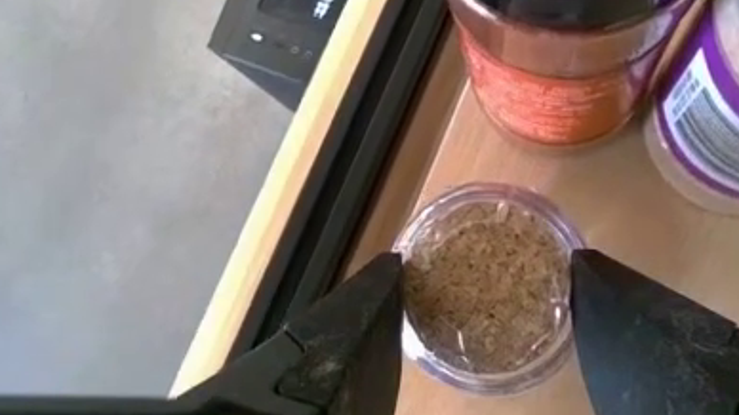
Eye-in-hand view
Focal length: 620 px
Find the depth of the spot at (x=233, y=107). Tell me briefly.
Looking through the camera, the spot at (x=233, y=107) is about 105.0 cm away.
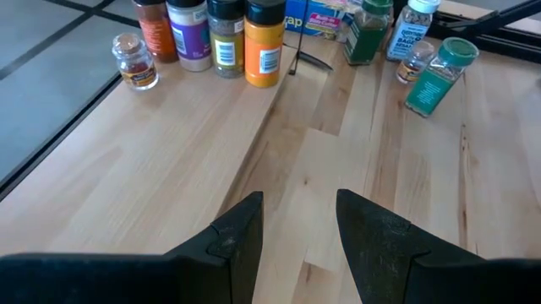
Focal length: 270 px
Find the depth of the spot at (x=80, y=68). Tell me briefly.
Looking through the camera, the spot at (x=80, y=68) is about 157.6 cm away.
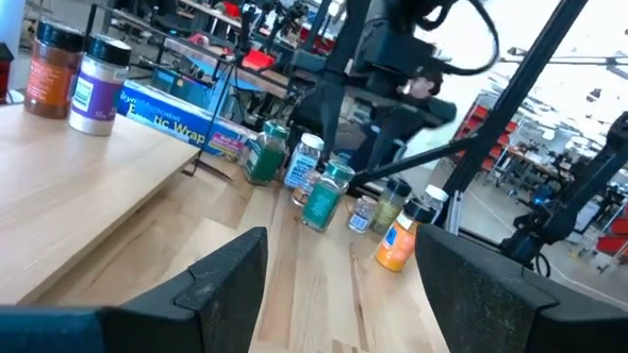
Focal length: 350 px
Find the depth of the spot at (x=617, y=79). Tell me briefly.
Looking through the camera, the spot at (x=617, y=79) is about 386.0 cm away.
